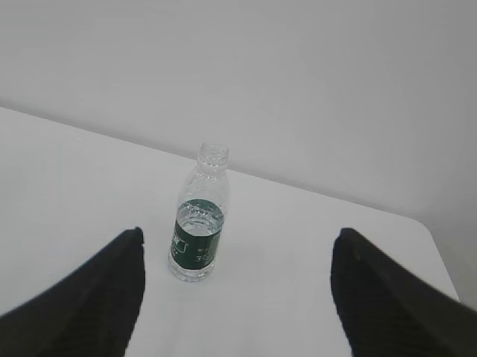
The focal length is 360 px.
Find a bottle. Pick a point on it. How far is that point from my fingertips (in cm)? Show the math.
Where the fingertips would meet: pixel (236, 241), depth ≈ 12.1 cm
Bottle: pixel (204, 193), depth ≈ 38.9 cm
Ahead = object depth - fingertip depth = 38.9 - 12.1 = 26.8 cm
Right of the fingertips ≈ -3.7 cm
Down from the fingertips ≈ 0.5 cm
Distance = √(ahead² + right² + down²) = √(26.8² + (-3.7)² + 0.5²) = 27.1 cm
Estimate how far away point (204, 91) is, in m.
0.604
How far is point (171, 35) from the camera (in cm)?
56.0
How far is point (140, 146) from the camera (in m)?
0.657
